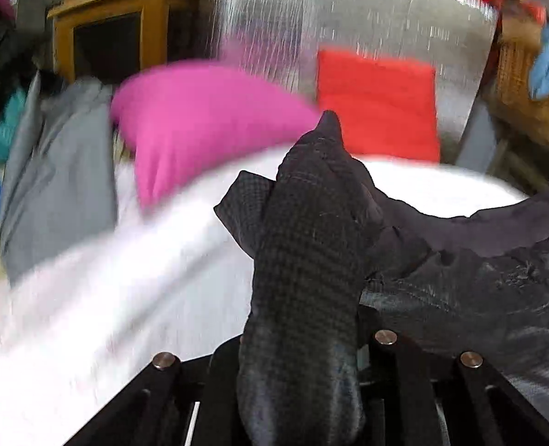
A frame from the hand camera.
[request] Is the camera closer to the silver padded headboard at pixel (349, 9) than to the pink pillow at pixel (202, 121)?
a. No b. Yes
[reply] a
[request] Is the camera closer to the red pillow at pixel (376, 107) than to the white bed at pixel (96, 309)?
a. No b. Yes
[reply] a
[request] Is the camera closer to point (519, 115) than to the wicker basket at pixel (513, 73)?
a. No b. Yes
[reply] a
